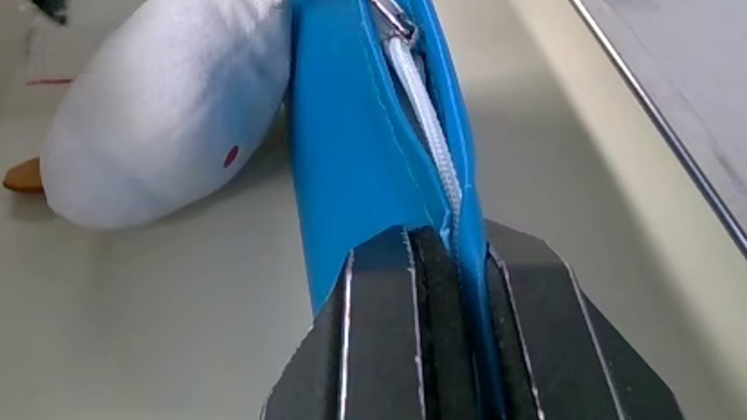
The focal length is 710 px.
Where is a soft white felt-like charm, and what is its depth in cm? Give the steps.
Location: (168, 112)
Edges: (102, 45), (248, 156)
Size in the image = sqrt((248 - 102)^2 + (156 - 45)^2) = 183 px
Actual size ≈ 4.6 cm
Depth = focal length * actual size / size in the image = 710 * 4.6 / 183 = 17.8 cm
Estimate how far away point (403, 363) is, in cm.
6.5
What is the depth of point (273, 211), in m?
0.20
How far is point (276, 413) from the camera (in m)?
0.06
